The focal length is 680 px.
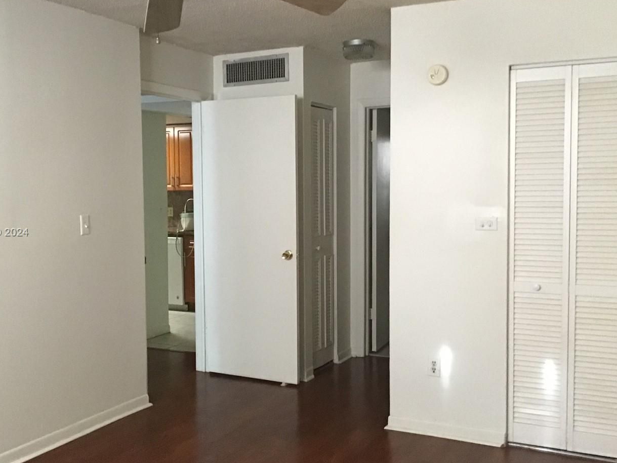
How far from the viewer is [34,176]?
11.3ft

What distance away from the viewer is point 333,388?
15.4 feet

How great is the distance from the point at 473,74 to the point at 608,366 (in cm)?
163

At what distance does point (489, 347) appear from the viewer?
12.1ft

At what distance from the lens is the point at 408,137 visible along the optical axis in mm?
3789

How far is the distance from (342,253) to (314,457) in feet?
7.27

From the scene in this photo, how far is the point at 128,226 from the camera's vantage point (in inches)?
161

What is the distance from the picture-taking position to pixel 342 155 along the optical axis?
5411 millimetres

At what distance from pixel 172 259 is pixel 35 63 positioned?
4247 millimetres

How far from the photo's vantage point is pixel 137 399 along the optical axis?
165 inches

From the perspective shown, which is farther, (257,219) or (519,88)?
(257,219)

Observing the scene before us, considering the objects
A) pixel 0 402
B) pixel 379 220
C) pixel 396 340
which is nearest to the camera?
pixel 0 402

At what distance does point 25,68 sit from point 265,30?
1.50 metres

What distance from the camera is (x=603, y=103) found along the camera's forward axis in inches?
134

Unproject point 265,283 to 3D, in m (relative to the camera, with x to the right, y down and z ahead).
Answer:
(-0.30, 0.37, 4.77)

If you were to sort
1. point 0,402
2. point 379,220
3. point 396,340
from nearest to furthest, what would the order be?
point 0,402, point 396,340, point 379,220

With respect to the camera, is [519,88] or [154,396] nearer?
[519,88]

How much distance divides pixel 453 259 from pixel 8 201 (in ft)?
7.63

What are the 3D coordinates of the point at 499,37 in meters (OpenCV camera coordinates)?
(0.98, -1.00, 3.57)

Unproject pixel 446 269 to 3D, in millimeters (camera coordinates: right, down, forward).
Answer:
(751, 206, 3752)

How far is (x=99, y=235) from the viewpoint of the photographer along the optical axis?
152 inches

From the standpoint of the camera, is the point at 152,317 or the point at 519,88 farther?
the point at 152,317

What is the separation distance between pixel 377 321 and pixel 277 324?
1.29 meters
